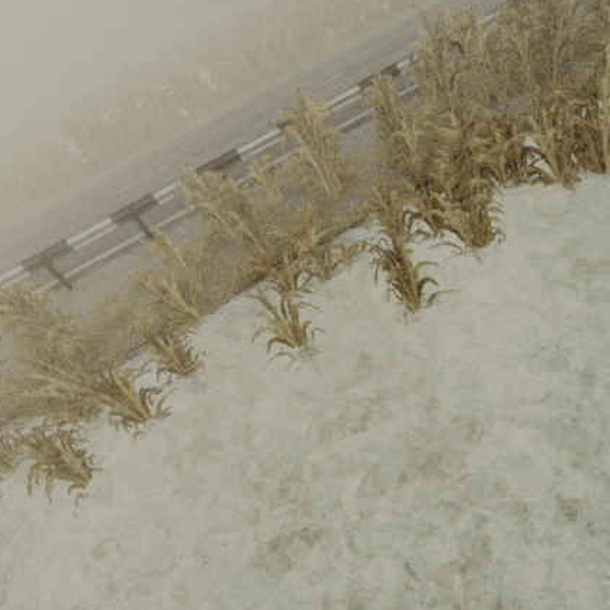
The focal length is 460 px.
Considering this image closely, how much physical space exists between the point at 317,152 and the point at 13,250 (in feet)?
33.8

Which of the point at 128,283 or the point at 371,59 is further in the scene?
the point at 371,59

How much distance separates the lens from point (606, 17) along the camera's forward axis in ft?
23.0

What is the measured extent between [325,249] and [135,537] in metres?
4.34

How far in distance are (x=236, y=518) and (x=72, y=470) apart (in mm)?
2129

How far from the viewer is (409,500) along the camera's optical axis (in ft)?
15.5

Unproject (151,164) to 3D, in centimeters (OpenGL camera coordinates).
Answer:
(-465, 441, -1452)

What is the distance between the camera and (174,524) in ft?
19.4

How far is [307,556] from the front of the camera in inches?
192

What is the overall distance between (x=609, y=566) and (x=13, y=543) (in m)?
7.22

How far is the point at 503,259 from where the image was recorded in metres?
6.38

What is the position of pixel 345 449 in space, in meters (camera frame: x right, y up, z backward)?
(0.50, -1.67, -5.51)

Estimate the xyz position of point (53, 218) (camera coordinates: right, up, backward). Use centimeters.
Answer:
(-733, 263, -1442)

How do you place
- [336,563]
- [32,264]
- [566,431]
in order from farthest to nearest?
[32,264] > [336,563] > [566,431]

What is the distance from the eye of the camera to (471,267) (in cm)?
661

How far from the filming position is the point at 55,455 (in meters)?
6.41

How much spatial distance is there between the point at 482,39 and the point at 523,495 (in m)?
7.42

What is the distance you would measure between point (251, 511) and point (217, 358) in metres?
2.81

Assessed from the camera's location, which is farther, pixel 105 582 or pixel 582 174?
pixel 582 174

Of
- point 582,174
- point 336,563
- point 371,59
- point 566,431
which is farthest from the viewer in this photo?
point 371,59

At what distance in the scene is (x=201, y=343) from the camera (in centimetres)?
787

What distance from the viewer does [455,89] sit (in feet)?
26.3

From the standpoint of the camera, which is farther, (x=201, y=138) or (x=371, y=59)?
(x=201, y=138)
